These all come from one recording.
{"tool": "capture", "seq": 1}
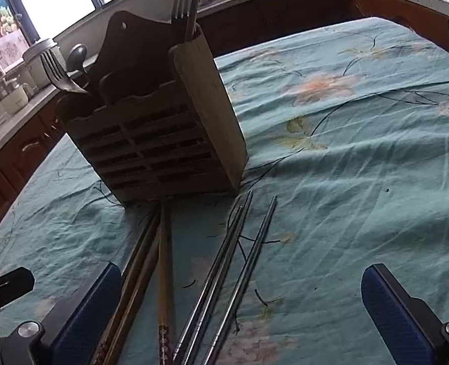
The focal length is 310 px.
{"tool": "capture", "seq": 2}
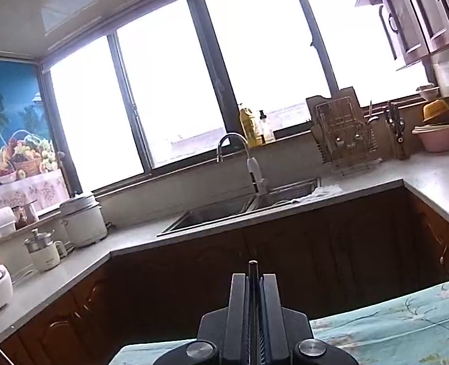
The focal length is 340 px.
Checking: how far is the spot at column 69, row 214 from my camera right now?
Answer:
1904 mm.
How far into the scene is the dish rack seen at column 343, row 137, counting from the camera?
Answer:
1585 mm.
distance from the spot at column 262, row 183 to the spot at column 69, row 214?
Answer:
1183 mm.
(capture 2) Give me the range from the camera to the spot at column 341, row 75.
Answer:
1877 mm.
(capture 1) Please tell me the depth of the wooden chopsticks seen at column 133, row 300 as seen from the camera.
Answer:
220 mm.
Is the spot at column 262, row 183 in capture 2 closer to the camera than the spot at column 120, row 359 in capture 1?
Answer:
No.
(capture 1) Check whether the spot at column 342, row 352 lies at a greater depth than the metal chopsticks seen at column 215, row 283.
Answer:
No.
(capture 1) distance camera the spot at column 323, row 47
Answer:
465 mm.
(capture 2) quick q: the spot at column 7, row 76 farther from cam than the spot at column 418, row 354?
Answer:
Yes.
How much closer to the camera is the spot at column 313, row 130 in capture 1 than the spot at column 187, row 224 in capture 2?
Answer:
1427 mm.
